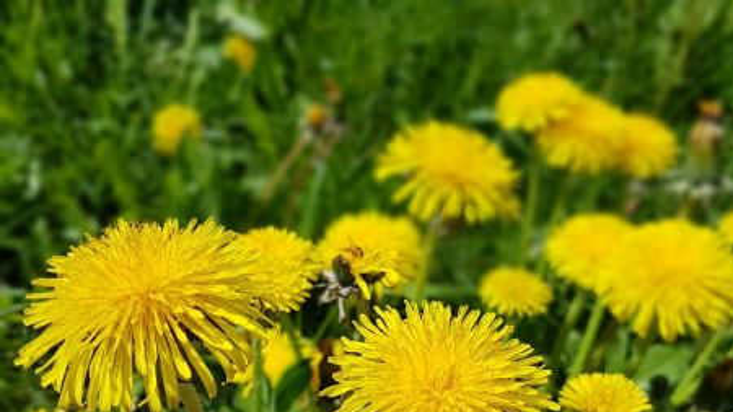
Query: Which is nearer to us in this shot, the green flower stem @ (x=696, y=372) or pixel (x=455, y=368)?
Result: pixel (x=455, y=368)
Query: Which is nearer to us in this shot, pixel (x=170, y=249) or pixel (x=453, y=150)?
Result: pixel (x=170, y=249)
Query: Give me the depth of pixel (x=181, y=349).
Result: 0.228 m
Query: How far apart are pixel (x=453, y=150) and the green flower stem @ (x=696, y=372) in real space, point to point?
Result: 0.080 m
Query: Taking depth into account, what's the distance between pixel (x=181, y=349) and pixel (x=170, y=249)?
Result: 0.018 m
